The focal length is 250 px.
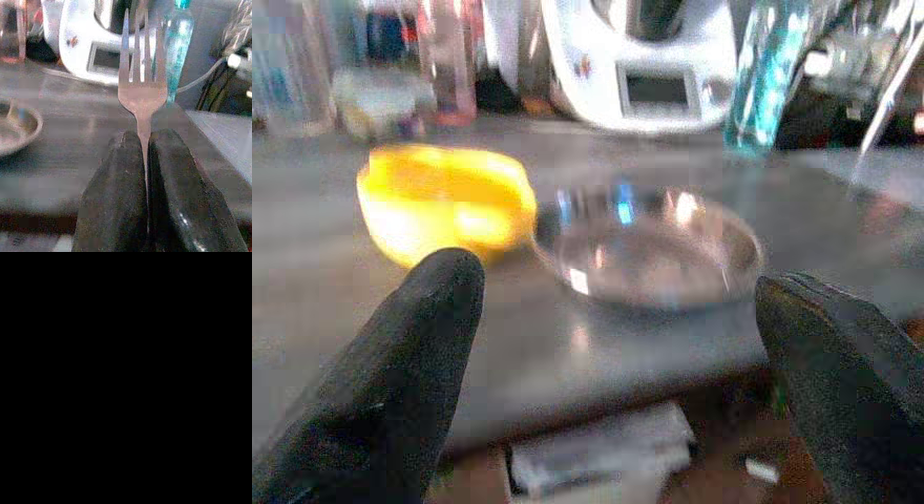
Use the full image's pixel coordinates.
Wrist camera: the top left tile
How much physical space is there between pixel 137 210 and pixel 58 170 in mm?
256

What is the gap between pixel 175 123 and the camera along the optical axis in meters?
0.51

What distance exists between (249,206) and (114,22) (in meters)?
0.52

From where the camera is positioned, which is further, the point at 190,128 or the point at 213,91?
the point at 213,91

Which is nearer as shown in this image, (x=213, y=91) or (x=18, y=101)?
(x=18, y=101)

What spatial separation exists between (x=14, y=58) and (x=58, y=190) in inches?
21.68

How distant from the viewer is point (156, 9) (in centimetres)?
68.8

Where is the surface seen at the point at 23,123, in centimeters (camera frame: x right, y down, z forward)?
(-13.9, -0.4, 33.9)

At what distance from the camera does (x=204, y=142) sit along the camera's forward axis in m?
0.45

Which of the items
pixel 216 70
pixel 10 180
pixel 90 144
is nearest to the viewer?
pixel 10 180

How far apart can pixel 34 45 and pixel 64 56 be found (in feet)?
0.62

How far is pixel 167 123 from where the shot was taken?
0.50 m

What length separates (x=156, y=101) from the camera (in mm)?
121

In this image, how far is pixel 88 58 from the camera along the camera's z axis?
620 millimetres

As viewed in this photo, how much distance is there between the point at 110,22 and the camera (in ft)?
2.12

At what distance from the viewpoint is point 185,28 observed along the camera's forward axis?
512mm

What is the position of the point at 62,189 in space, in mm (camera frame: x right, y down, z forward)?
(-69, 69, 273)
